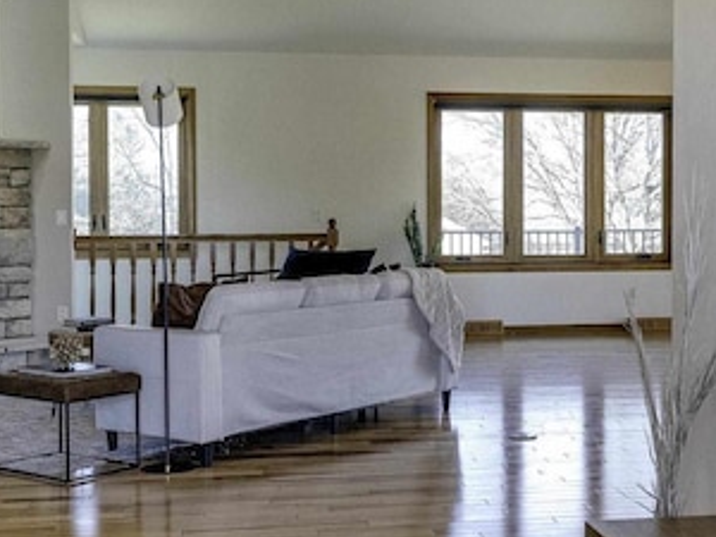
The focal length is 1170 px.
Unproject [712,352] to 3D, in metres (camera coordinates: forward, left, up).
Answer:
(3.25, -1.01, -0.24)

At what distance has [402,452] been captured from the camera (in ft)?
20.1

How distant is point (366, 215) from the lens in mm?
10831

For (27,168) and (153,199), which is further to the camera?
(153,199)

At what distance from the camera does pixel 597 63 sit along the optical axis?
36.0 feet

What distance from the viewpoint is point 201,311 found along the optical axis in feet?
19.6

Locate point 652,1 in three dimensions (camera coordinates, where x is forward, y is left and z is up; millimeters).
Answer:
(9670, -2508, 2282)

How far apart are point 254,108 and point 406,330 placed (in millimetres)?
4416

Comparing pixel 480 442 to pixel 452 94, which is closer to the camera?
pixel 480 442

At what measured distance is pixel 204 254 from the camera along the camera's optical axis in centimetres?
1050

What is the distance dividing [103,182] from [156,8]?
1774mm

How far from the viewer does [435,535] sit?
460 cm

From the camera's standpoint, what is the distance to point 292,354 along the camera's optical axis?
625 cm

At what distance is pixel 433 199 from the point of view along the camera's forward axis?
10.9m

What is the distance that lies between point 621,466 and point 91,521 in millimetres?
2483

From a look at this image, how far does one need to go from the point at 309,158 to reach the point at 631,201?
315 cm

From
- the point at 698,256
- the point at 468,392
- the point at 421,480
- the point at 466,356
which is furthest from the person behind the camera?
the point at 466,356

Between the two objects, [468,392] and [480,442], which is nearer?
[480,442]

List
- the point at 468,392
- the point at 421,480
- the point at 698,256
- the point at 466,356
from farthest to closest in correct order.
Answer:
1. the point at 466,356
2. the point at 468,392
3. the point at 421,480
4. the point at 698,256

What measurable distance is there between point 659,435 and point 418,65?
318 inches

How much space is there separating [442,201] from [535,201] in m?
0.90

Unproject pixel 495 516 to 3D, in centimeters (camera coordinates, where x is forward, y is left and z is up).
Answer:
(485, -57, -103)

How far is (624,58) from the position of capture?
10979 millimetres
